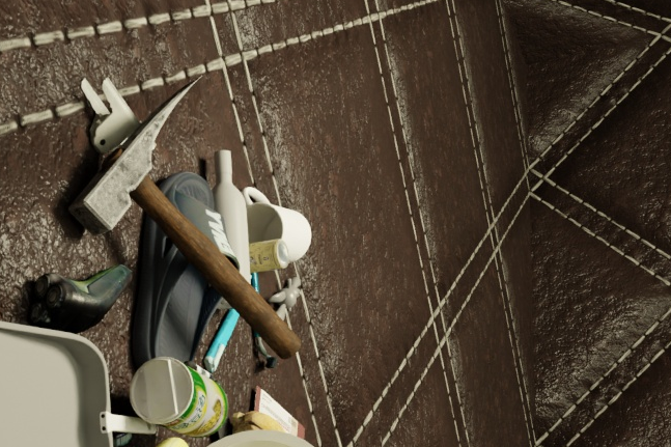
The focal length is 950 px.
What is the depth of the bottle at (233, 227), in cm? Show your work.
Edges: (226, 150), (249, 289)
Real size across the line of sight ~ 17.7 cm
Size in pixels = sqrt((249 - 226)**2 + (289 - 150)**2) = 141 px
Depth = focal length * real size / size in pixels = 950 * 17.7 / 141 = 119.3 cm
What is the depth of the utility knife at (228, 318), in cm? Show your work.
Edges: (255, 273), (205, 371)
Real size across the line of sight ~ 14.0 cm
Size in pixels = sqrt((255 - 205)**2 + (371 - 273)**2) = 110 px
Depth = focal length * real size / size in pixels = 950 * 14.0 / 110 = 120.9 cm
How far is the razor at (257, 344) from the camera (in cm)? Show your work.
Edges: (251, 274), (273, 368)
Real size across the line of sight ~ 13.0 cm
Size in pixels = sqrt((273 - 251)**2 + (368 - 274)**2) = 97 px
Depth = focal length * real size / size in pixels = 950 * 13.0 / 97 = 127.3 cm
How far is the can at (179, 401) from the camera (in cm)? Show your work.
Edges: (129, 396), (227, 397)
Real size across the line of sight ~ 10.1 cm
Size in pixels = sqrt((227 - 129)**2 + (397 - 396)**2) = 98 px
Depth = focal length * real size / size in pixels = 950 * 10.1 / 98 = 97.9 cm
